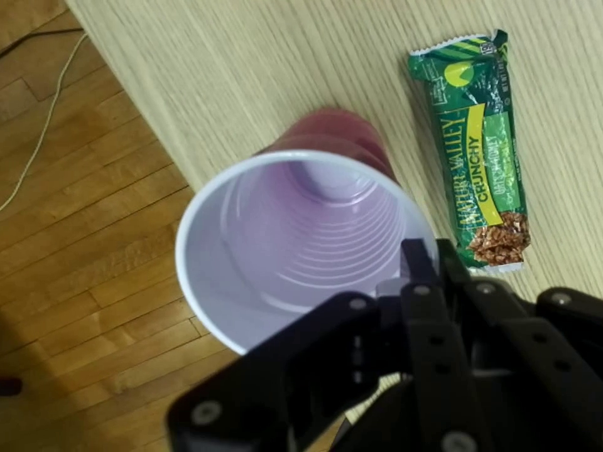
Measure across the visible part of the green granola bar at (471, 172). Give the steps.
Actual size: about 12.7 cm
Edges: (456, 38), (482, 267)
Apparent size = sqrt((482 - 456)^2 + (267 - 38)^2) = 230 px
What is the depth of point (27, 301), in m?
1.133
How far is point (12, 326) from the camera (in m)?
1.162
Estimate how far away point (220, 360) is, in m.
1.182
